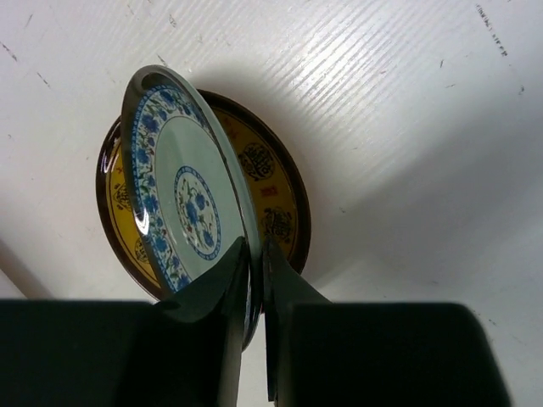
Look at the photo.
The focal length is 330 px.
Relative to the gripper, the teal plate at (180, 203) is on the left.
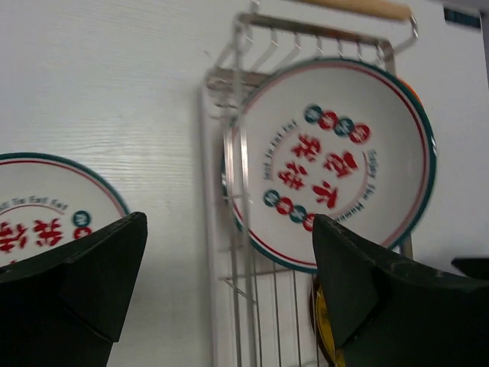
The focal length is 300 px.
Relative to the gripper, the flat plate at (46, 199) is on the left.
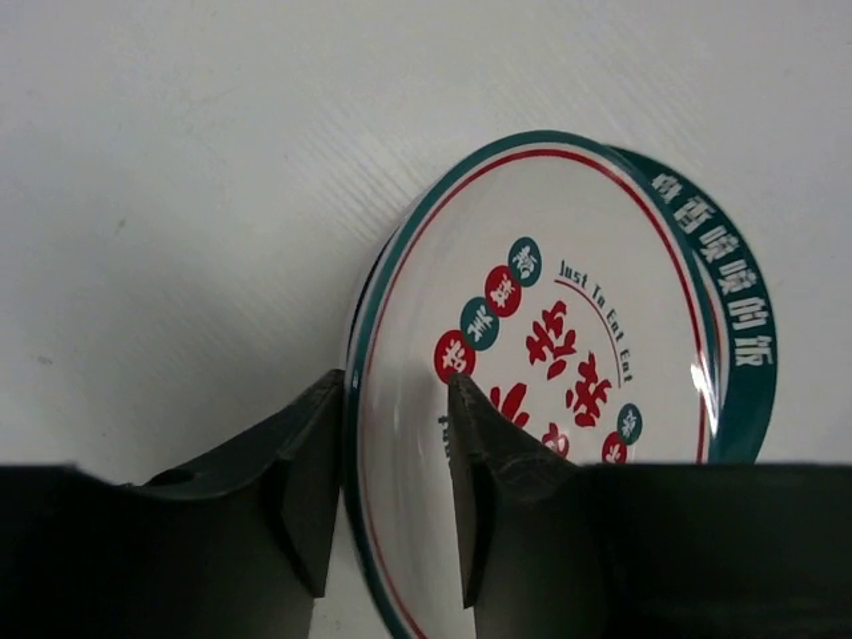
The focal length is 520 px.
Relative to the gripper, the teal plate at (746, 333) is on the right.
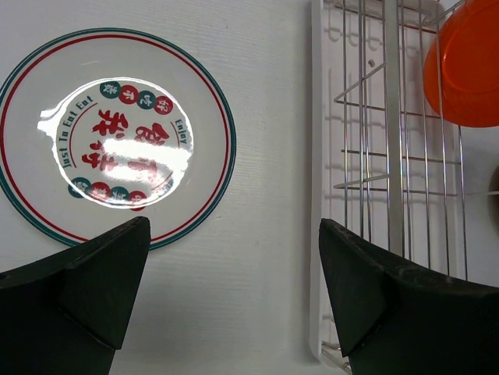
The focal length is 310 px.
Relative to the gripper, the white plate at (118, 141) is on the left.
